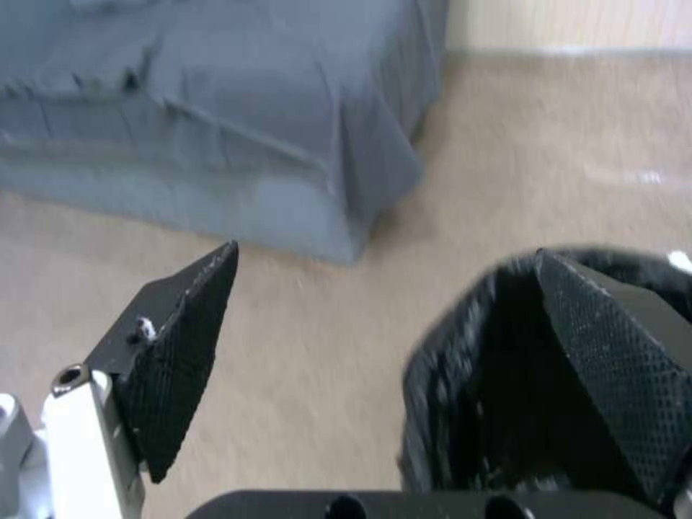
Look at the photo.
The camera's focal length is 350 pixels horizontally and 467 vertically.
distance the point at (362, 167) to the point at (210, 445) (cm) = 40.3
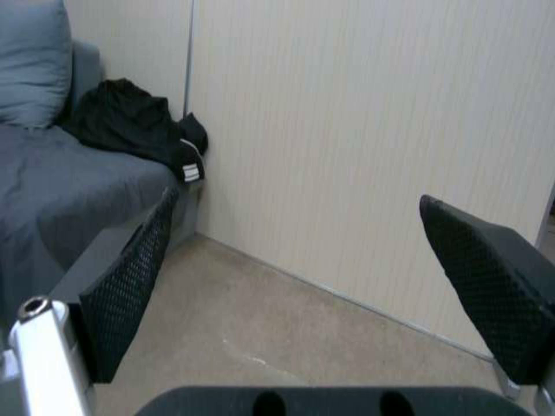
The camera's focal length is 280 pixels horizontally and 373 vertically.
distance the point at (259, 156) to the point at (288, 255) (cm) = 33.1
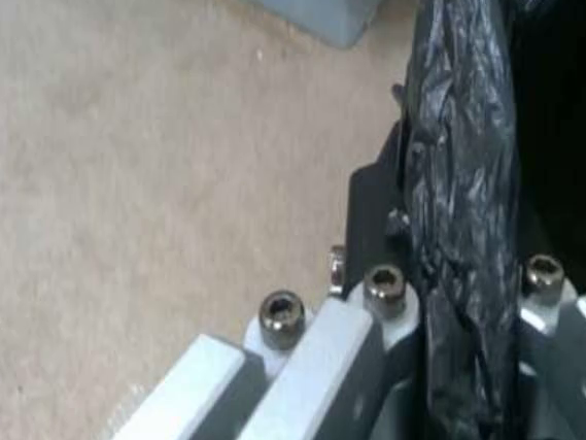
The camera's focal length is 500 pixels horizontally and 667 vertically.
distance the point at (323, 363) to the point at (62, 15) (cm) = 74.0
